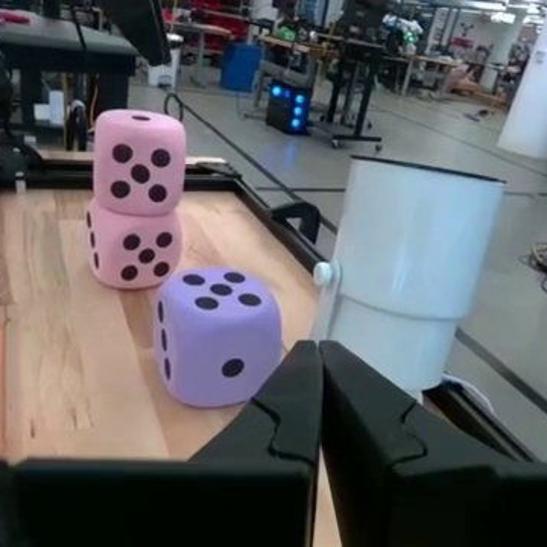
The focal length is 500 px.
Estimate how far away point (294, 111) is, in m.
4.701
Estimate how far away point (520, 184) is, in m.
4.391
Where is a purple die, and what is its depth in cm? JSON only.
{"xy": [218, 342], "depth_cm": 34.0}
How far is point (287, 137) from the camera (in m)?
4.830
